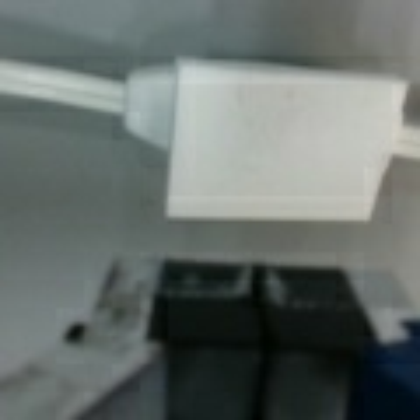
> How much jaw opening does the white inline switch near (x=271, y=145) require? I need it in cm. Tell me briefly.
The white inline switch near (x=271, y=145) has a width of 3.1 centimeters.
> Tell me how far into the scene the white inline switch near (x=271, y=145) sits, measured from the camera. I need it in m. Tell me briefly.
The white inline switch near (x=271, y=145) lies at roughly 0.102 meters from the camera.
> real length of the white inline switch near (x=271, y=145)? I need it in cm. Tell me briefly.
The longest measurement of the white inline switch near (x=271, y=145) is around 4.8 centimeters.
